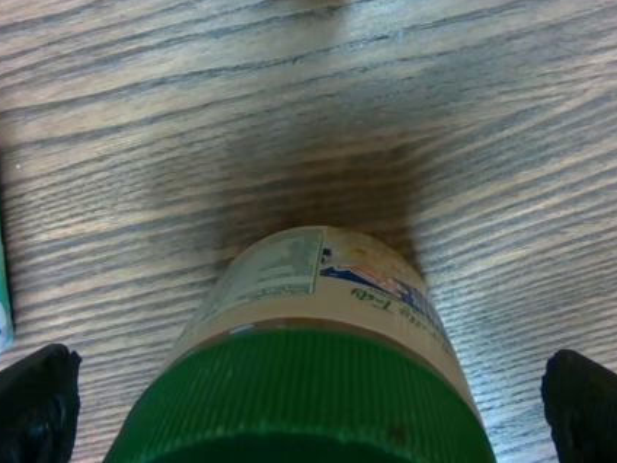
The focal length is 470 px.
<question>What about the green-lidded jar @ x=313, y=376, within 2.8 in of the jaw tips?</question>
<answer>Yes.</answer>
